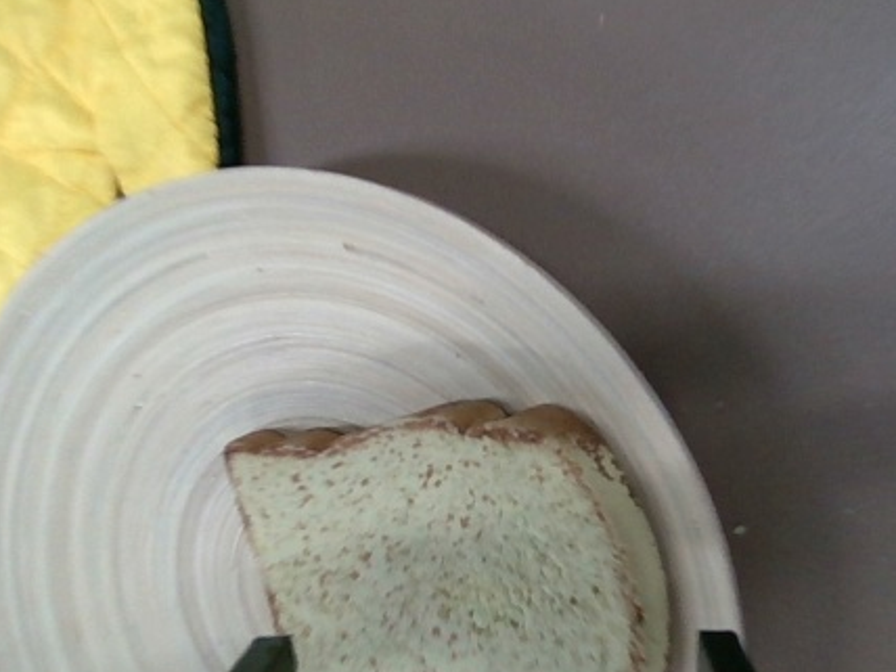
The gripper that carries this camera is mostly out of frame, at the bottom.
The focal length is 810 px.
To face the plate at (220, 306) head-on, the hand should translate 99 mm to the left and 66 mm up.
